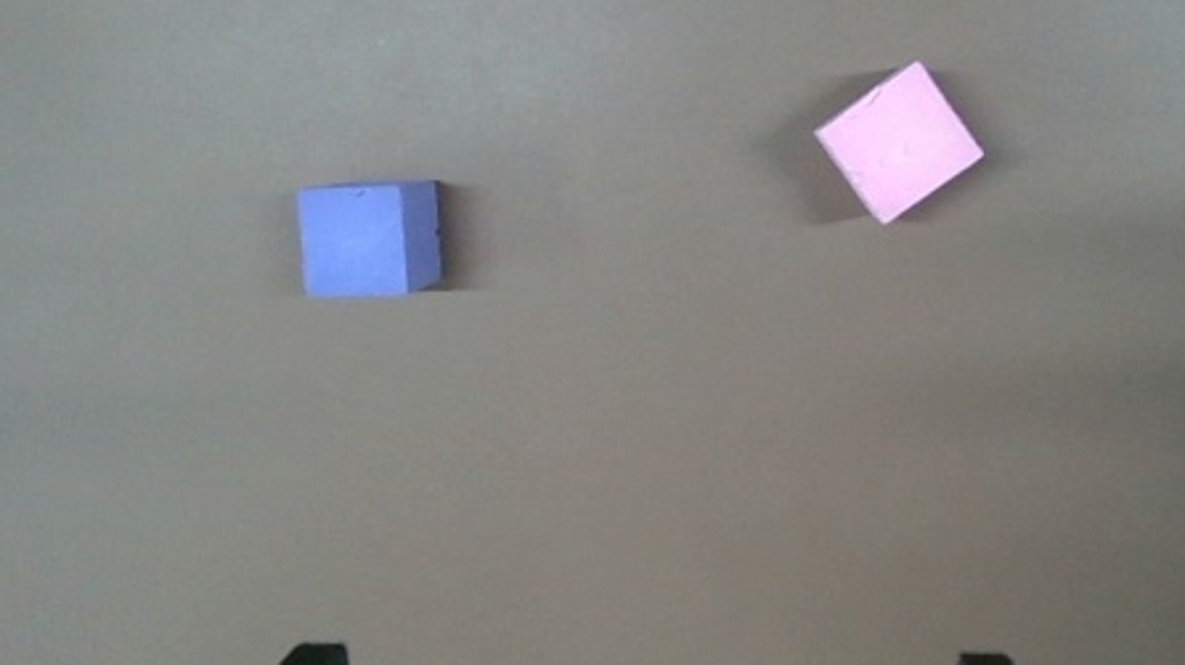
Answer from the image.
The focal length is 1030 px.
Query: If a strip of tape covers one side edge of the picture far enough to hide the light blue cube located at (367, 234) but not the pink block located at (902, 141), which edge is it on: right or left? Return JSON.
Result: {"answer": "left"}
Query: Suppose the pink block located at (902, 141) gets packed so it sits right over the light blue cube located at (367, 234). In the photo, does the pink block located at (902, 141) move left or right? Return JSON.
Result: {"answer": "left"}
